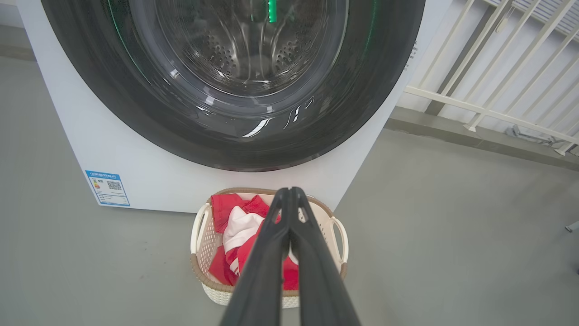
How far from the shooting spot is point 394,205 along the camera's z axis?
2.926 feet

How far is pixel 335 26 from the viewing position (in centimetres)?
34.8

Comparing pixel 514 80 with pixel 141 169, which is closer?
pixel 141 169

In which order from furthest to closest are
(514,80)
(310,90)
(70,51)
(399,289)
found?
(514,80)
(399,289)
(310,90)
(70,51)

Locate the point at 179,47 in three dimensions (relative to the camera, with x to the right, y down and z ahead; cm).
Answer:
(-18.4, -20.7, 36.2)

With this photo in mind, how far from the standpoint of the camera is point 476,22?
1089 mm

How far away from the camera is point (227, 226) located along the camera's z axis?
518 mm

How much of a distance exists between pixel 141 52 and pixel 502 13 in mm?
1620

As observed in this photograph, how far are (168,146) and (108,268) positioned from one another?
11.39 inches

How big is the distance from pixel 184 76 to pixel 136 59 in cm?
7.4

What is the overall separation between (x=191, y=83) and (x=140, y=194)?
0.29 meters

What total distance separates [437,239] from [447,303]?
0.26 meters

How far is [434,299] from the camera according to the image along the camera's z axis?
2.038 feet

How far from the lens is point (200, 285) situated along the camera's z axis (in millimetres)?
469

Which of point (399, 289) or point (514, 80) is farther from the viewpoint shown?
point (514, 80)

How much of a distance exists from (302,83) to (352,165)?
0.691ft

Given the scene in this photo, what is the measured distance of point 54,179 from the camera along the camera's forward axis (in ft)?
1.73

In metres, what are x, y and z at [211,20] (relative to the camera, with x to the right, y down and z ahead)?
(-0.129, -0.251, 0.358)

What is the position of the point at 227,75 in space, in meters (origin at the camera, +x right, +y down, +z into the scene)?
(-0.116, -0.181, 0.412)

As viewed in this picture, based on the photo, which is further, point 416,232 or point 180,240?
point 416,232

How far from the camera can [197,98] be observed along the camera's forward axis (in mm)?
410

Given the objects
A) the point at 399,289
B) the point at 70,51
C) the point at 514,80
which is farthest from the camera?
the point at 514,80

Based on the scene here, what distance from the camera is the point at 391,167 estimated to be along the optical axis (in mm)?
1103
